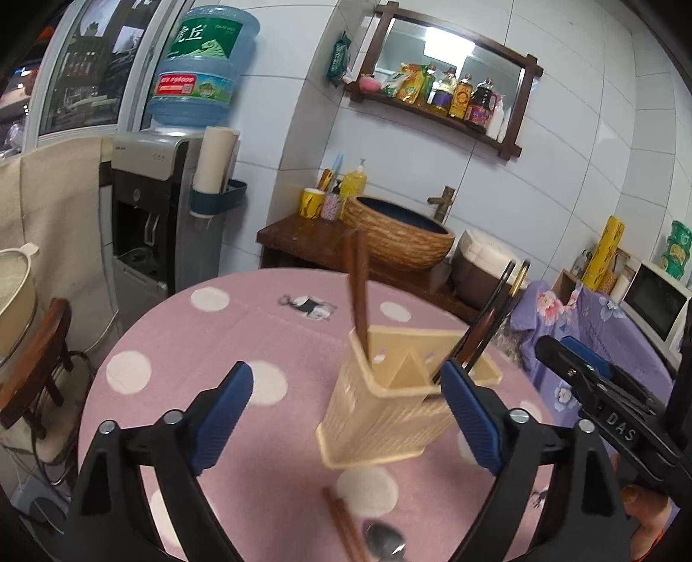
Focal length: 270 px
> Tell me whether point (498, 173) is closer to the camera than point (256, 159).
No.
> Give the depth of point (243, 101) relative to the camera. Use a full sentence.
From the viewpoint of this photo, point (243, 101) is 630mm away.
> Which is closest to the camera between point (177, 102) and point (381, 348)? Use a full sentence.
Looking at point (177, 102) and point (381, 348), what sits nearer the lens is point (381, 348).
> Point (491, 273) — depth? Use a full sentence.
Point (491, 273) is at a depth of 634mm.
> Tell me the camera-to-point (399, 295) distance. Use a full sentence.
From the viewpoint of this photo, point (399, 295) is 648mm away.
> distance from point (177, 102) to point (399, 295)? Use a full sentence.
In the real scene, point (177, 102) and point (399, 295) are separated by 777mm, point to point.
